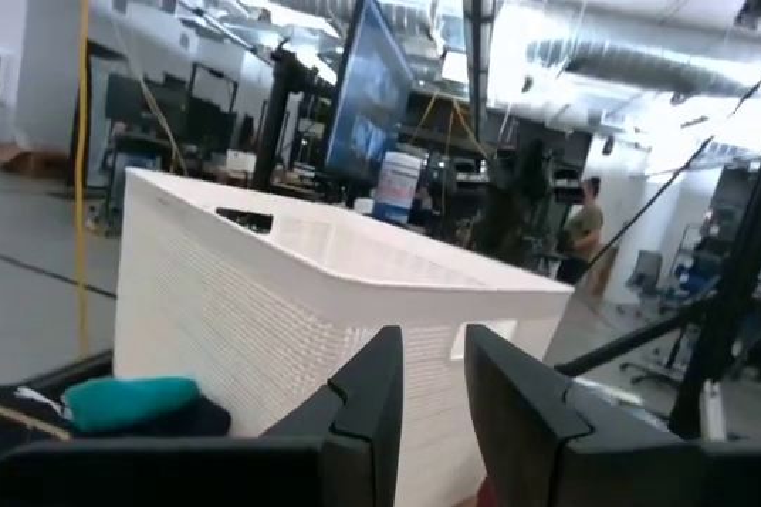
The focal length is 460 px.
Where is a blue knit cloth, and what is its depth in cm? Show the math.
Pixel: (114, 404)
Edge pixels: (129, 380), (136, 425)
Size in the image = √((136 − 129)² + (425 − 380)²) = 46 px
Actual size ≈ 2.4 cm
Depth = focal length × actual size / size in the image = 460 × 2.4 / 46 = 24.0 cm
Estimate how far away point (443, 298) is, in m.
0.272
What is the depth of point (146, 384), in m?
0.251
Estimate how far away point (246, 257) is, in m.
0.277
